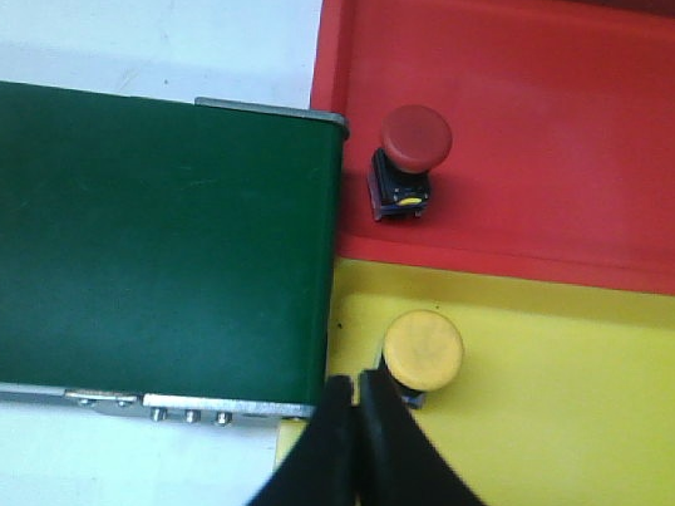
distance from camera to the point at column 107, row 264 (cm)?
Close to 28.9 centimetres.
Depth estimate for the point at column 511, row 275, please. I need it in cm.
Looks like 34.5 centimetres.
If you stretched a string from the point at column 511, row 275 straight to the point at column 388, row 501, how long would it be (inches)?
roughly 11.3 inches
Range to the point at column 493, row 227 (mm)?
Its depth is about 389 millimetres.
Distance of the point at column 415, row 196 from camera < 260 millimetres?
nope
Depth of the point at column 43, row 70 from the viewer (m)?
I'd estimate 0.400 metres.
